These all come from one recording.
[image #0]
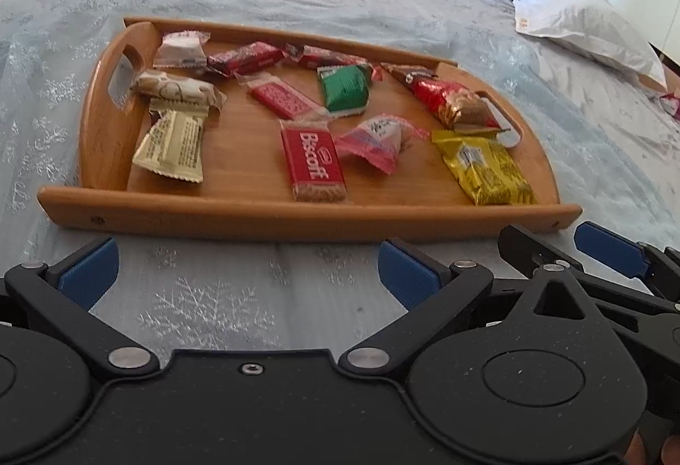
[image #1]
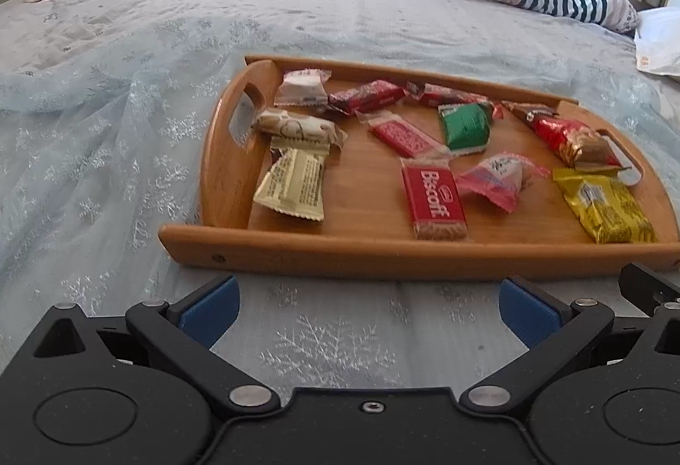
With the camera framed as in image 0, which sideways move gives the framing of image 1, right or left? left
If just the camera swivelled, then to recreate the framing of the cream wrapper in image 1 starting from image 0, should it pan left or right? left
